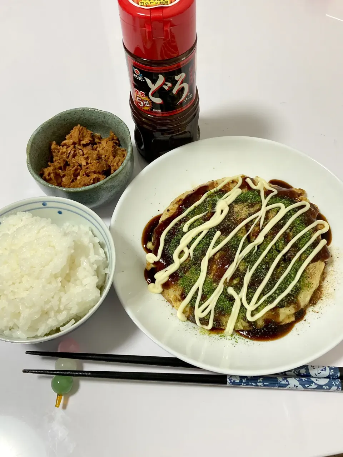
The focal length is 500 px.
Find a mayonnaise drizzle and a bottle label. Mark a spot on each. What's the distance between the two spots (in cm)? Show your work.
Mayonnaise drizzle: pixel (238, 255), depth ≈ 41.4 cm
Bottle label: pixel (163, 86), depth ≈ 40.3 cm
Gap across the image ≈ 15.2 cm
Depth gap = 41.4 - 40.3 = 1.1 cm
Distance = √(gap across the image² + depth gap²) = √(15.2² + 1.1²) = 15.2 cm
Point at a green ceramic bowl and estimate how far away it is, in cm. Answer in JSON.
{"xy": [58, 136], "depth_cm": 46.1}
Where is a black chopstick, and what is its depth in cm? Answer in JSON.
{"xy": [136, 376], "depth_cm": 38.5}
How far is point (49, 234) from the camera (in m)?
0.394
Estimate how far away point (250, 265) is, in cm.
41.5
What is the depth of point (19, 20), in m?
0.618
